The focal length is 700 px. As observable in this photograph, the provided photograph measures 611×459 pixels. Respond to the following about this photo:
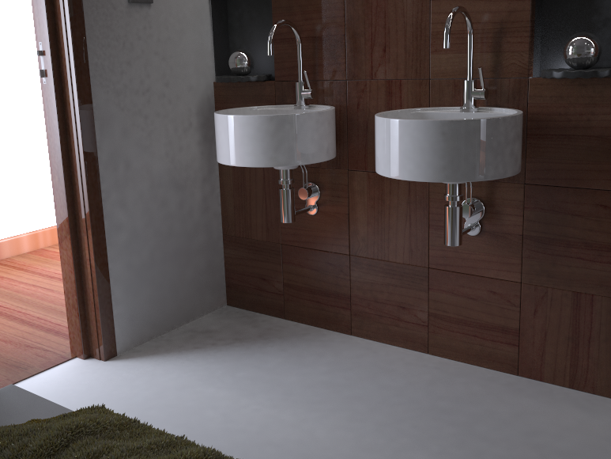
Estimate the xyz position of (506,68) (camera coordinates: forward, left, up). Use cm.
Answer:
(212, -60, 48)

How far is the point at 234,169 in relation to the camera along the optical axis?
9.30 feet

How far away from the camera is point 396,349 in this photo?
2.55 metres

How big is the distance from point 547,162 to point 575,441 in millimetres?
790

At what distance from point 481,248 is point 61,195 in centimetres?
143

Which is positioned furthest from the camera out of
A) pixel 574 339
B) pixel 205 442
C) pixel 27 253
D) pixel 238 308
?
pixel 27 253

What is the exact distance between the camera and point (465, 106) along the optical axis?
7.03 ft

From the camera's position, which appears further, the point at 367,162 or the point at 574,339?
the point at 367,162

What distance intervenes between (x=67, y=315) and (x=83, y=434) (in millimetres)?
1592

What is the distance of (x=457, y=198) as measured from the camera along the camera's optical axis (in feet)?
6.92

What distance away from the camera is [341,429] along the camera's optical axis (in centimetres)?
203

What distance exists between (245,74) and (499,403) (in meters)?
1.48

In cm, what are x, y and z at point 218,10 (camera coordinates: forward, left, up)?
(278, 35, 88)

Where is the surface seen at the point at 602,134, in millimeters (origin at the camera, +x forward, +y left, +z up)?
(2004, -837, 269)

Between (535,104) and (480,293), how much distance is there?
638mm

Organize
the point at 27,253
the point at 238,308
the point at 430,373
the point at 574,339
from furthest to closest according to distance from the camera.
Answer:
the point at 27,253 → the point at 238,308 → the point at 430,373 → the point at 574,339

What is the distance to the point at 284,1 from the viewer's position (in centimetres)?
252

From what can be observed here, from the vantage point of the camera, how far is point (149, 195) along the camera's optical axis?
259cm

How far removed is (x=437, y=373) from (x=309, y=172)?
0.85m

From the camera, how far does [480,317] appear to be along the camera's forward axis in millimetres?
2352

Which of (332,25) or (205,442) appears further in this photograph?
(332,25)

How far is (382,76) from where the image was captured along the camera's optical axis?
236cm

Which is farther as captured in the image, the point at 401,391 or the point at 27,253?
the point at 27,253
